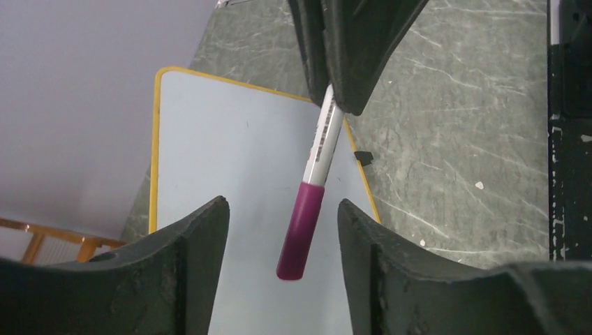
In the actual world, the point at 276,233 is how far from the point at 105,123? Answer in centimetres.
47 cm.
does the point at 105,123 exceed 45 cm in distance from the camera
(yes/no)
Yes.
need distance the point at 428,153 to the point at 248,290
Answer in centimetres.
32 cm.
